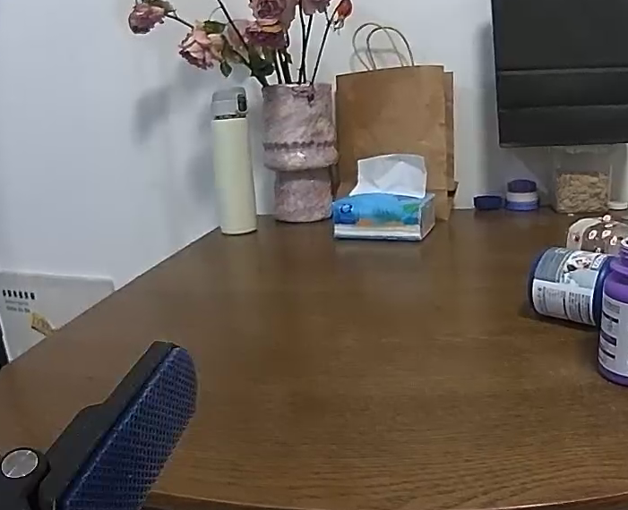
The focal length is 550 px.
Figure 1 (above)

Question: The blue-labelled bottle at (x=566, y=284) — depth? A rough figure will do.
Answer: approximately 427 millimetres

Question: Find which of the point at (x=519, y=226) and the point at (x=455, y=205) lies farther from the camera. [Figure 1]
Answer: the point at (x=455, y=205)

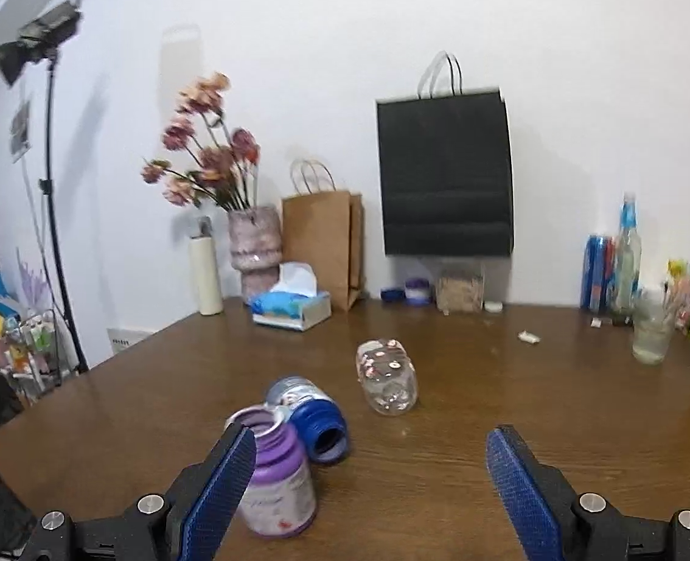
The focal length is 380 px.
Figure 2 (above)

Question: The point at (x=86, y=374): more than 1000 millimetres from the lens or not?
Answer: no

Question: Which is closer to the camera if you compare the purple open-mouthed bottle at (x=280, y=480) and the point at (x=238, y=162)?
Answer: the purple open-mouthed bottle at (x=280, y=480)

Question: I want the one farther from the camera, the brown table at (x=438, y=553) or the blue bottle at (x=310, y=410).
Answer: the blue bottle

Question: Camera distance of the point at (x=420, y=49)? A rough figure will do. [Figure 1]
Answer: approximately 927 millimetres

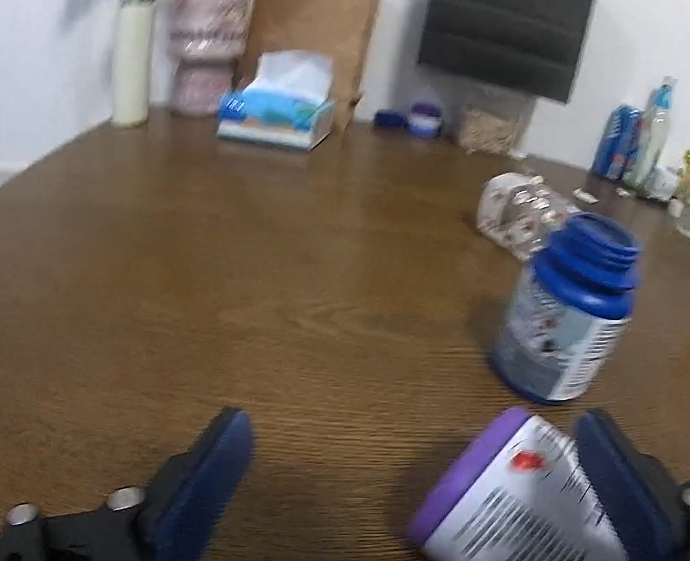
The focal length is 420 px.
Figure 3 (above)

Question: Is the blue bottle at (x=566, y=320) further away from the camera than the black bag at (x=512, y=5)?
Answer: no

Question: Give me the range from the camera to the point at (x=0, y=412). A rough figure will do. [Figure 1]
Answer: approximately 366 millimetres

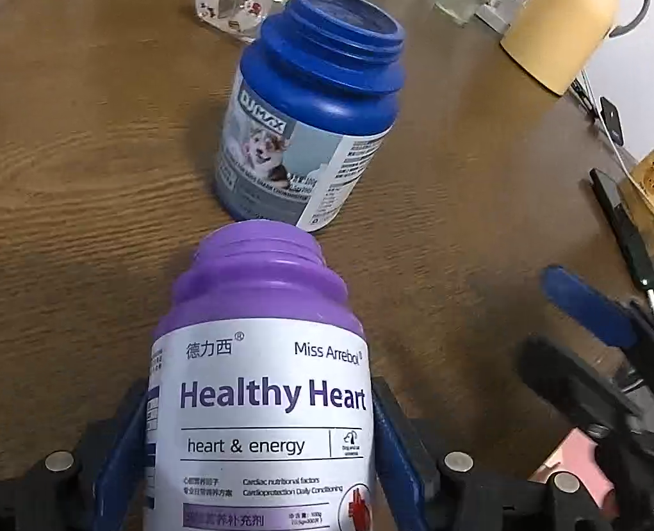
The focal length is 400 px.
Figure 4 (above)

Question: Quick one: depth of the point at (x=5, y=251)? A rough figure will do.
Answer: approximately 124 millimetres

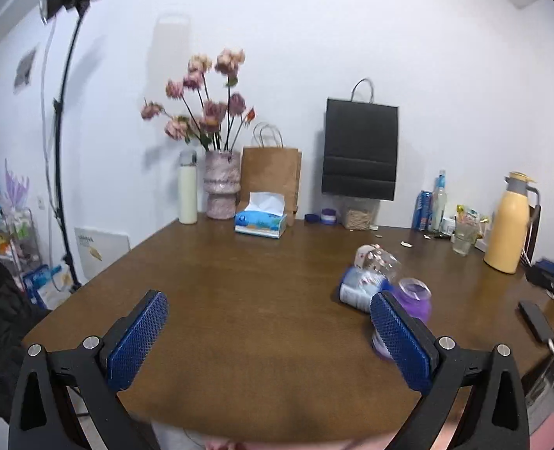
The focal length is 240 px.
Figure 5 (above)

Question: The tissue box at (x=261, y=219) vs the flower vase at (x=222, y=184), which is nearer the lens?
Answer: the tissue box

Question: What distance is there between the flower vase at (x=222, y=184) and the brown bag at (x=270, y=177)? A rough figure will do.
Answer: approximately 166 millimetres

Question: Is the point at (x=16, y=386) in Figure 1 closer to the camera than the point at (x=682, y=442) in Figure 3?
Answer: no

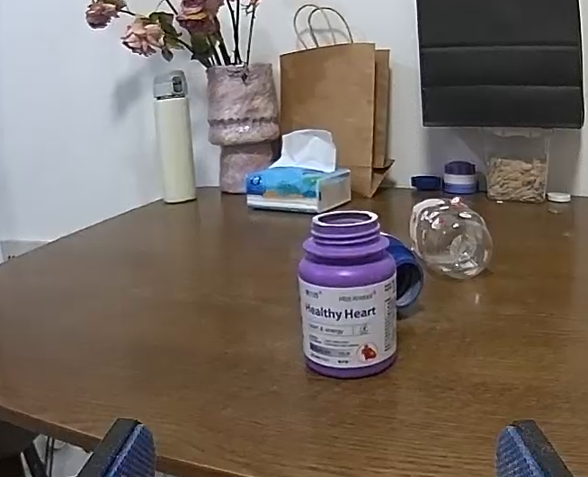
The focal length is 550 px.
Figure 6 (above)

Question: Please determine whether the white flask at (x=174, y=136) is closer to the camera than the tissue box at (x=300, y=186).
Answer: no

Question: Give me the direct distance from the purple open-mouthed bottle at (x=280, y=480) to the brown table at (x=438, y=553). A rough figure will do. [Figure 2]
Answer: approximately 129 millimetres

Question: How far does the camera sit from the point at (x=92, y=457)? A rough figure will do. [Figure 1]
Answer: approximately 79 millimetres

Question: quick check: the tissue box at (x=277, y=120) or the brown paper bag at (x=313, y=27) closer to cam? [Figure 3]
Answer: the tissue box

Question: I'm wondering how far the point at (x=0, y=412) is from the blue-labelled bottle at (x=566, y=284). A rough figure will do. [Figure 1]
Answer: approximately 471 millimetres

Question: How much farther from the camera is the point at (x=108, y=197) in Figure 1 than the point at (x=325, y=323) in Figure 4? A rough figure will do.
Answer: 1065 millimetres

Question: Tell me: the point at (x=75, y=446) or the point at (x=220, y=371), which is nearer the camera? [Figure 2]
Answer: the point at (x=75, y=446)

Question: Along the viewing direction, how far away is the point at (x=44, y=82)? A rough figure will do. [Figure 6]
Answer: approximately 1280 millimetres

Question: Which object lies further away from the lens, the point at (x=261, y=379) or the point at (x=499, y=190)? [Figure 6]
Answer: the point at (x=499, y=190)

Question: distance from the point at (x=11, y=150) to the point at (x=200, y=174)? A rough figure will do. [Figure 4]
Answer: approximately 103 millimetres

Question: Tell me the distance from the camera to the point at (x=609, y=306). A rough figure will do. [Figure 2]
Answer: approximately 659 millimetres

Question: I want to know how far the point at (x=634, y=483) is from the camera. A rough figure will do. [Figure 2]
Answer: approximately 226 millimetres

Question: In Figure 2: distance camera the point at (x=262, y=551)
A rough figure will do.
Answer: approximately 226 millimetres

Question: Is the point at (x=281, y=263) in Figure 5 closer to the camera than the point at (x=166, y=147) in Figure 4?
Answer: no

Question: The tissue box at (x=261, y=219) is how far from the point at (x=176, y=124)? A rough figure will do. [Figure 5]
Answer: approximately 386 millimetres

